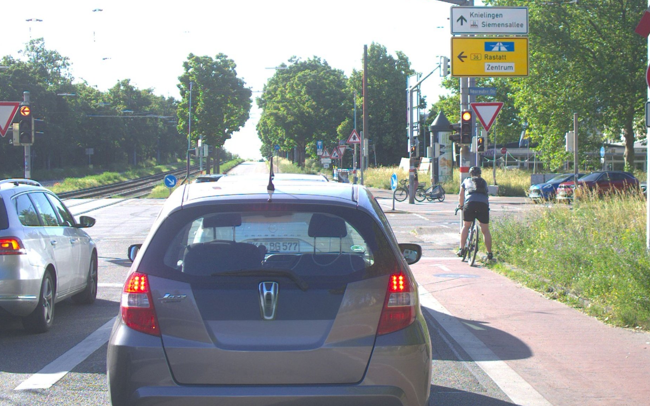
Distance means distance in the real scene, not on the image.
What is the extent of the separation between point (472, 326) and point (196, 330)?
729cm

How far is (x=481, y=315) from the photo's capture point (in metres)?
13.8

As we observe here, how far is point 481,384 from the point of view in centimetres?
918

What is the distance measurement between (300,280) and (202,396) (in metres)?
1.62

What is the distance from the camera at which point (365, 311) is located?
19.3 feet

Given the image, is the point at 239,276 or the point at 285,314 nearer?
the point at 285,314

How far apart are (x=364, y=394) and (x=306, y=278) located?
60.9 inches

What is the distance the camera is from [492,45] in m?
30.0

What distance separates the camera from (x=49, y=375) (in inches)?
369

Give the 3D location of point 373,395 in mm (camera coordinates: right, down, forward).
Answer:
(237, 930, 5894)

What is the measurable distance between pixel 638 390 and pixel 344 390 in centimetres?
387

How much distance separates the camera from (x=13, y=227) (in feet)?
36.4

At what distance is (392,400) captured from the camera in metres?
5.88

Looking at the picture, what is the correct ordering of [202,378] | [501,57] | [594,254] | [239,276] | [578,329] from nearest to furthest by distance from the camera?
[202,378] → [239,276] → [578,329] → [594,254] → [501,57]

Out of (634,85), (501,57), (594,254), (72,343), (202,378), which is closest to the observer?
(202,378)

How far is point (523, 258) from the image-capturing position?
19.3 metres

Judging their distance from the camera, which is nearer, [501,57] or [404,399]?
[404,399]

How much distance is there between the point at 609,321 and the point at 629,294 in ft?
1.60

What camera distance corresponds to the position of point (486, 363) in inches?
404

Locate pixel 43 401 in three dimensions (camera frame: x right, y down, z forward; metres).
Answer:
(-1.93, 1.35, 8.33)

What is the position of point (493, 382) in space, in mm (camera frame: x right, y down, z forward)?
(1282, 1363, 9227)

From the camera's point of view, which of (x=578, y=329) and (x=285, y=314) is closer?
(x=285, y=314)

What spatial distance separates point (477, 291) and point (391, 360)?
10676 millimetres
